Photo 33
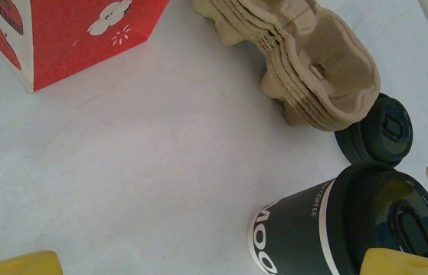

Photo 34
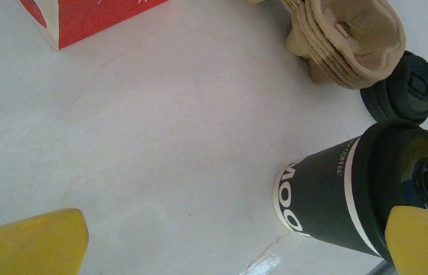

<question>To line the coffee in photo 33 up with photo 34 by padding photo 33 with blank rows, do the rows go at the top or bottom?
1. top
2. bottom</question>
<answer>2</answer>
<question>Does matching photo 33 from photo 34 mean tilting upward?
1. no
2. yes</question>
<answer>2</answer>
